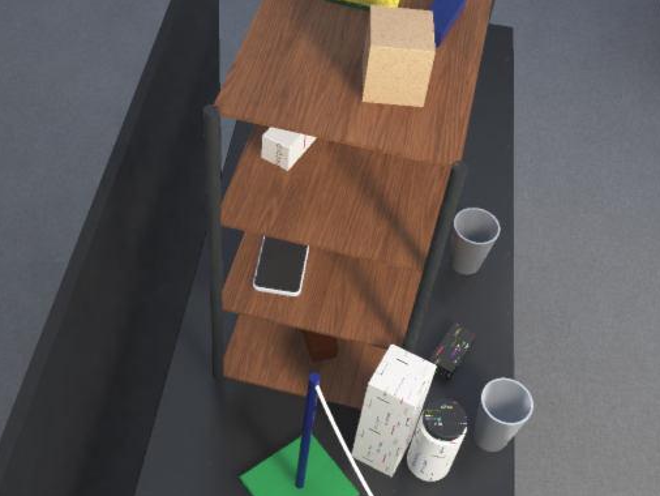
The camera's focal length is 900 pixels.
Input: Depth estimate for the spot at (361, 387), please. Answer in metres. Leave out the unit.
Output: 1.40
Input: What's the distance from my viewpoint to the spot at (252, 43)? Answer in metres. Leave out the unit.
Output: 1.03
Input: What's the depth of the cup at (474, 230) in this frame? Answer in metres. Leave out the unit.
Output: 1.56
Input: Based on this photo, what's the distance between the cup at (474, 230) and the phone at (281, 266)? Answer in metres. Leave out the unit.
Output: 0.42
